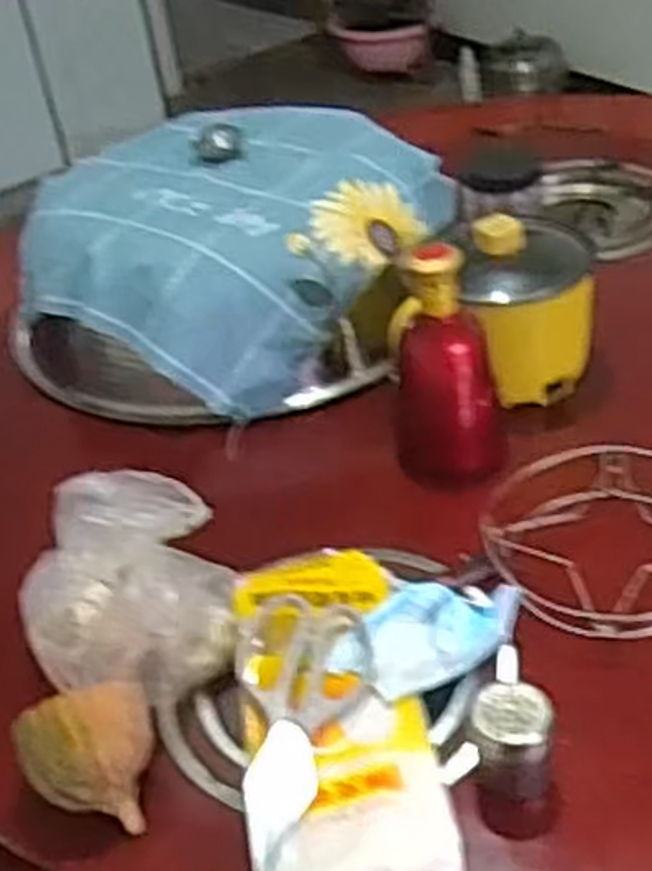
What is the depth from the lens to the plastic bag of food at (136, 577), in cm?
84.1
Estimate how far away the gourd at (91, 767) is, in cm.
77.9
